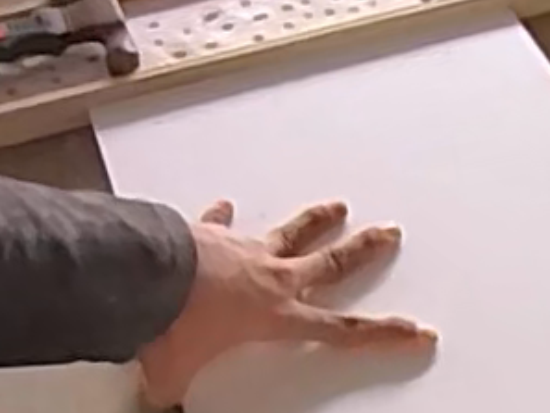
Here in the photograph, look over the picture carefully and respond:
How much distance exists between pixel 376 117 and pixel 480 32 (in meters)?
0.120

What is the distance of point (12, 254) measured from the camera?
494 mm

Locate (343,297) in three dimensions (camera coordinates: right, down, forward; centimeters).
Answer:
(4.0, 5.3, 68.6)

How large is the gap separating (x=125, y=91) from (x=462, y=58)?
9.12 inches

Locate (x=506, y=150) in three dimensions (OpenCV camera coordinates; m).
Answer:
(0.146, -0.035, 0.746)

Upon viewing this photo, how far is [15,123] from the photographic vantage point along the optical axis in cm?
79.2

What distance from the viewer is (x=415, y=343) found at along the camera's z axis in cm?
65.6

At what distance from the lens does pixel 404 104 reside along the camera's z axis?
78.1 cm

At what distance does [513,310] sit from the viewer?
67.9 cm

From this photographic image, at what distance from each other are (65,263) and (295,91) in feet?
1.056

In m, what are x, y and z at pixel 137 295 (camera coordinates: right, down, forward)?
(-0.066, 0.043, 0.567)

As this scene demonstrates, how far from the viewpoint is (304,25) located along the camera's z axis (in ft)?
2.821

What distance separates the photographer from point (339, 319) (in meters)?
0.662

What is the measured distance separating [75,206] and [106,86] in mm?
267

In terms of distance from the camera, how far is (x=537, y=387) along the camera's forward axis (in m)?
0.640

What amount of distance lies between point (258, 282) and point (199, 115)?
0.200 m

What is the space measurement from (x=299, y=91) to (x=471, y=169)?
13.3 centimetres

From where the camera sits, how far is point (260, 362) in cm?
66.0
